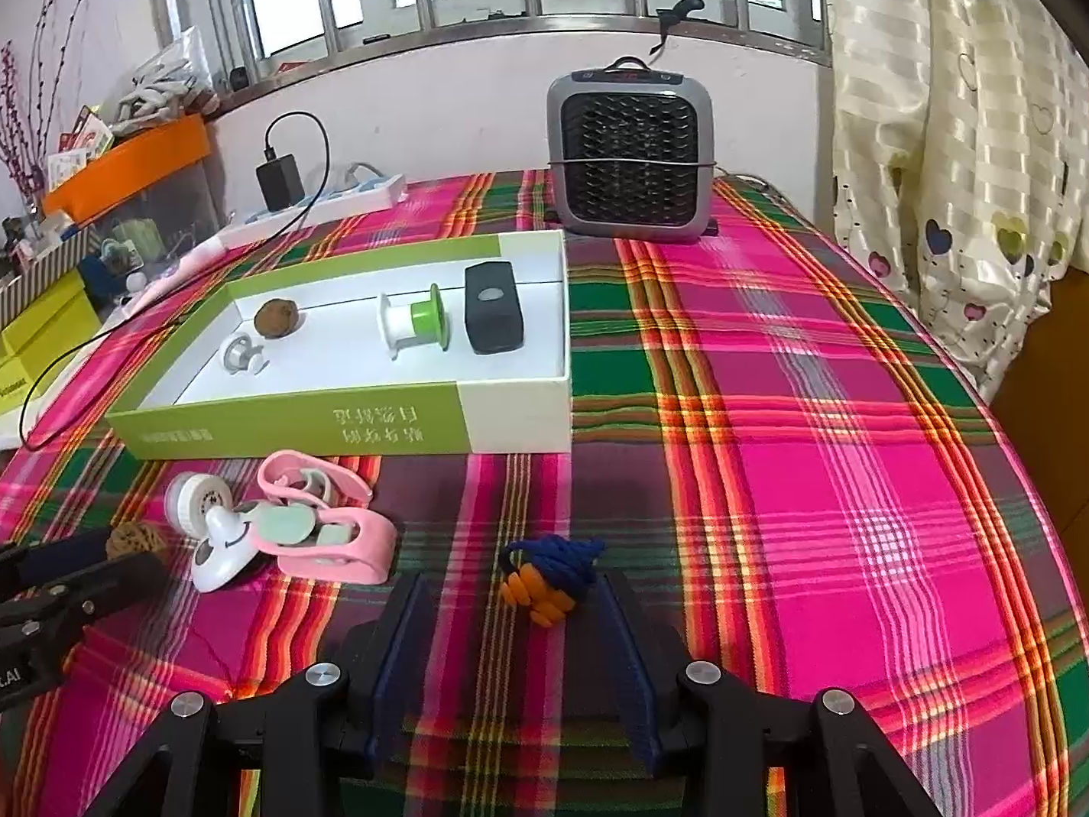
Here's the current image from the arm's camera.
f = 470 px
Query: Considering only width, is the black remote-like block at x=491, y=296 too wide to pass between fingers opened to 4 cm? Return a boolean.
Result: false
Query: Compared to the black remote-like block at x=491, y=296, which way vertically is the grey heater in the image, down or up?
Result: up
